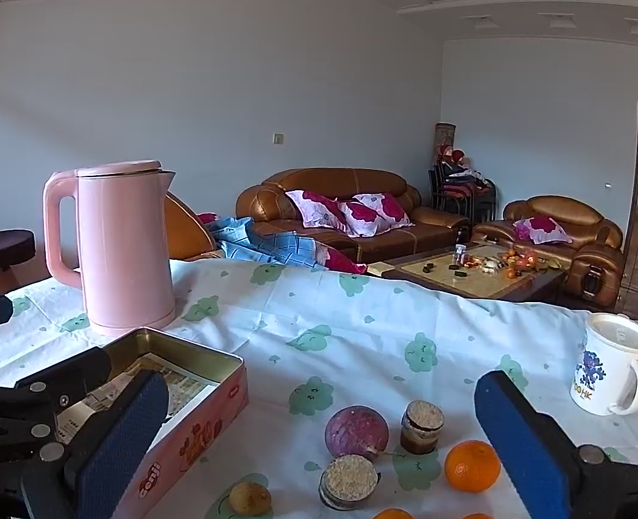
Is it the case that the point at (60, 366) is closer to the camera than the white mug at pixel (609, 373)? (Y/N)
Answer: Y
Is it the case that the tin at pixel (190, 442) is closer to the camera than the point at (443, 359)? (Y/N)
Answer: Y
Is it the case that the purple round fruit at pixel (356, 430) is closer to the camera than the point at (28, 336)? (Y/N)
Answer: Y
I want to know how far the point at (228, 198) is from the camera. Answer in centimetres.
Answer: The depth of the point at (228, 198) is 284.7 centimetres.
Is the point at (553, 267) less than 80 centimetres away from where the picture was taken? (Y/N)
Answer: N
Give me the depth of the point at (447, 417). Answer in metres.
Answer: In this image, the depth of the point at (447, 417) is roughly 0.332 metres.
